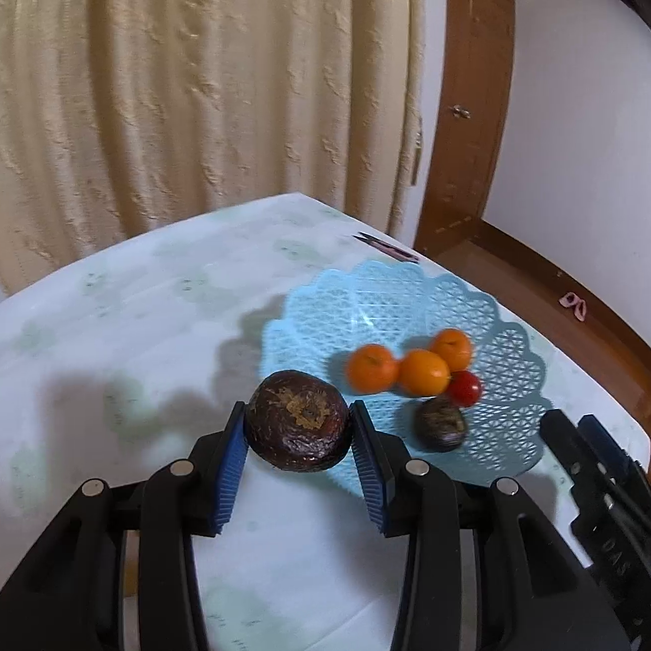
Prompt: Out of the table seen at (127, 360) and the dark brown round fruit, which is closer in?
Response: The dark brown round fruit.

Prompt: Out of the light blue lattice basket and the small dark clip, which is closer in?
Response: The light blue lattice basket.

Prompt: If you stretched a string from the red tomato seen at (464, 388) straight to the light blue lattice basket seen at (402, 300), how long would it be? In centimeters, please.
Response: About 10.1 centimeters.

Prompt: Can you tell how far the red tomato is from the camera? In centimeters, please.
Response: About 20.8 centimeters.

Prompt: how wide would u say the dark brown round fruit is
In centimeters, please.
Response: About 3.7 centimeters.

